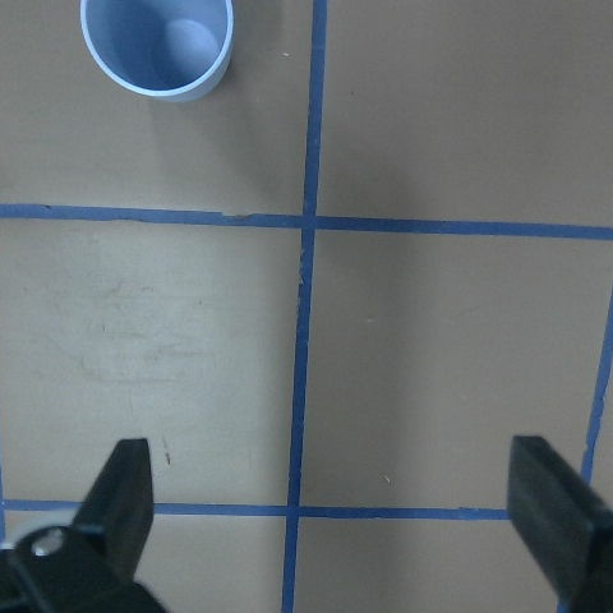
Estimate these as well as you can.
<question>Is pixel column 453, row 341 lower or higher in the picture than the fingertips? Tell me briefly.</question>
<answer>In the picture, pixel column 453, row 341 appears higher than the fingertips.</answer>
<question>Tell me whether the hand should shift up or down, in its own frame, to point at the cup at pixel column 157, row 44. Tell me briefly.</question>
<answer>Shift up.</answer>
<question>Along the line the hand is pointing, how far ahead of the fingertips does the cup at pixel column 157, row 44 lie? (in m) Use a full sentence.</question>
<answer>Only counting the approach direction, the cup at pixel column 157, row 44 is forward of the fingertip plane by 0.286 metres.</answer>
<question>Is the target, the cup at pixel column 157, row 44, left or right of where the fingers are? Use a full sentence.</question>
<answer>Relative to my fingers, the cup at pixel column 157, row 44 is on my left.</answer>
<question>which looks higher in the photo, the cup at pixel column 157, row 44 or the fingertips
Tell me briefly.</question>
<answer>The cup at pixel column 157, row 44 is higher in the photo.</answer>
